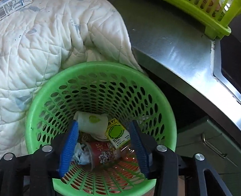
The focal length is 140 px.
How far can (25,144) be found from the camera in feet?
0.835

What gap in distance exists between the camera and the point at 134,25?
0.252 meters

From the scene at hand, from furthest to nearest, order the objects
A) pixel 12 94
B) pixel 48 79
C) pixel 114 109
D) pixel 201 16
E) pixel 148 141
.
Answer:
pixel 114 109 → pixel 201 16 → pixel 48 79 → pixel 12 94 → pixel 148 141

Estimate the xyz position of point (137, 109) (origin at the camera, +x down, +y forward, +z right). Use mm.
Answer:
(30, 339, 44)

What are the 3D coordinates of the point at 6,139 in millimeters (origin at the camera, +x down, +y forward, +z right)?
(88, 186, -220)

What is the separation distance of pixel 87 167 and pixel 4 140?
22.0 cm

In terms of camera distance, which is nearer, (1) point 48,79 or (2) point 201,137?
(1) point 48,79

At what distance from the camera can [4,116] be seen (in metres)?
0.167

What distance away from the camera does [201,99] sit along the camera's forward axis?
21.5 cm

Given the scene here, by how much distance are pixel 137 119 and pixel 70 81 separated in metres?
0.196

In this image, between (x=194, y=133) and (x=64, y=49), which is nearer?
(x=64, y=49)

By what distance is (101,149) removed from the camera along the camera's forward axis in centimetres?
33.9

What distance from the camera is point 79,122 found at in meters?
0.345

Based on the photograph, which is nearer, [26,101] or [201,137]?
[26,101]

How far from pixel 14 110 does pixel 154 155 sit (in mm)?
235

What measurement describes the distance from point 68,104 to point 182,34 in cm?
33.2

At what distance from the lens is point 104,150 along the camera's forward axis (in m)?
0.344

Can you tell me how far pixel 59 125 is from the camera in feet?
1.054

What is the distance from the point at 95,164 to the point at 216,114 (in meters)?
0.308

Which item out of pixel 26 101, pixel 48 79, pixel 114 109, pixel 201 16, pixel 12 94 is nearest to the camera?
pixel 12 94

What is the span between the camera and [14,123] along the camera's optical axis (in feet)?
0.645

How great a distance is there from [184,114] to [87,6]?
33.9 centimetres

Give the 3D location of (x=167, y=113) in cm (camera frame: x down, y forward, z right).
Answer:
(3.1, 25.1, 9.2)
